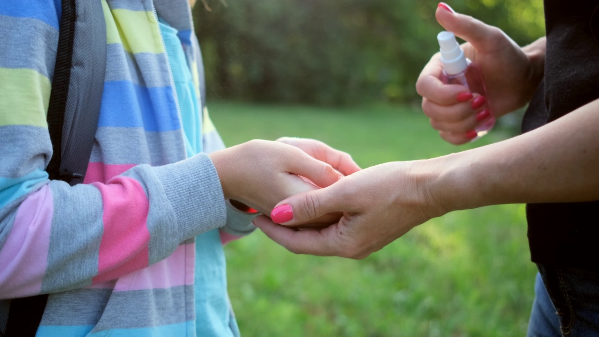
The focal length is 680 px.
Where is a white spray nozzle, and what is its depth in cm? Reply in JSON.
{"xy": [451, 54], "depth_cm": 71.8}
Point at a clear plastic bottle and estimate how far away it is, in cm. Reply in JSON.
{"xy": [464, 76], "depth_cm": 73.8}
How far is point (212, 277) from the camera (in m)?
0.65
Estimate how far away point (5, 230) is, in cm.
51.0
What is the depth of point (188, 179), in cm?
56.5
